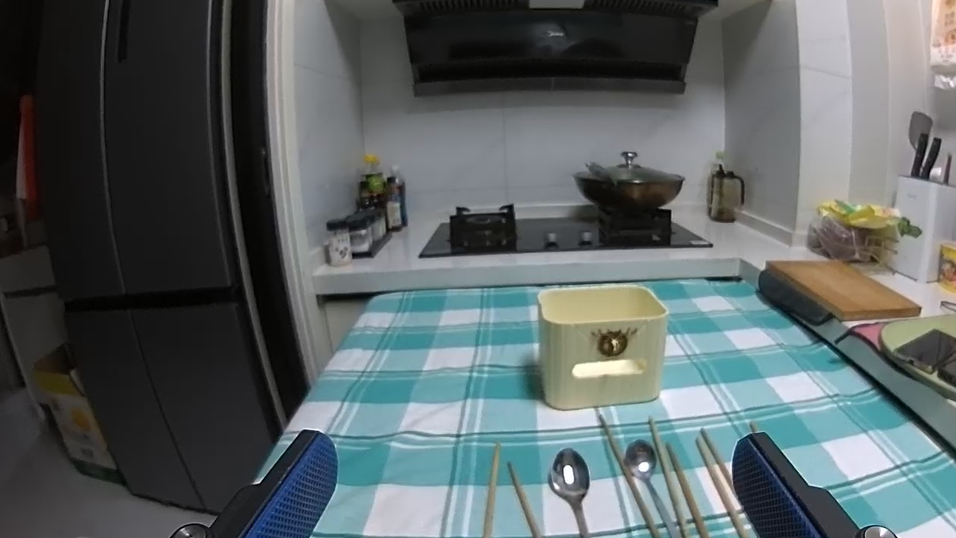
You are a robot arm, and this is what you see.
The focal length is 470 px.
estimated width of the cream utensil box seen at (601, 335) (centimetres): 16.1
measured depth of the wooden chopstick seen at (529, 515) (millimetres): 430
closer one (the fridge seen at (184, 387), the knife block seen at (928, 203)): knife block
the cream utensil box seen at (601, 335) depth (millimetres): 575
